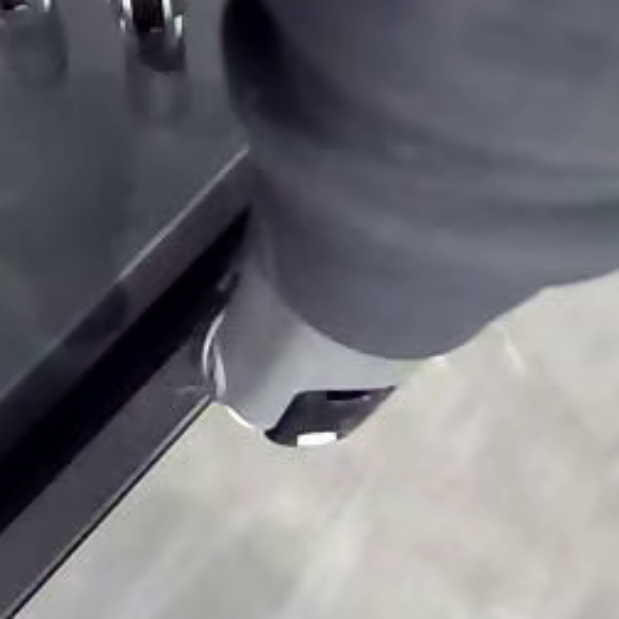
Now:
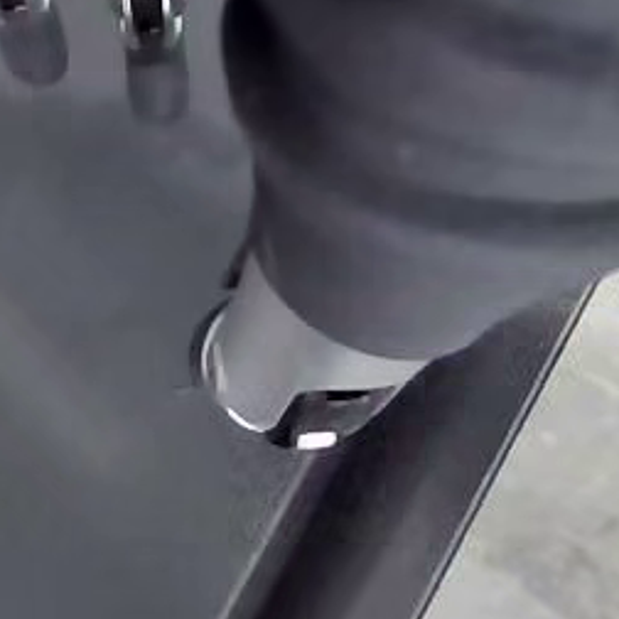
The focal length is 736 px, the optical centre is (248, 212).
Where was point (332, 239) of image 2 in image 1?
on the gripper
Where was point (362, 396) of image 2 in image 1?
on the gripper
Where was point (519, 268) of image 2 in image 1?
on the gripper
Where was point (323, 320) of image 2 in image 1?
on the gripper
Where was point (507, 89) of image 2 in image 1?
on the gripper
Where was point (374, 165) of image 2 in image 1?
on the gripper
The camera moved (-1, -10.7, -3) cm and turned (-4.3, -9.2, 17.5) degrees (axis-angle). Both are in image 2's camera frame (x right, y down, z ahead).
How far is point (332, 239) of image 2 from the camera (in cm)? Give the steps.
Match in image 1: it moves with the camera, so can't triangulate
Depth by eye ~ 7.9 cm
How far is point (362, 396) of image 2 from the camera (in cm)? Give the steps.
Match in image 1: it moves with the camera, so can't triangulate
Depth by eye ~ 10.7 cm
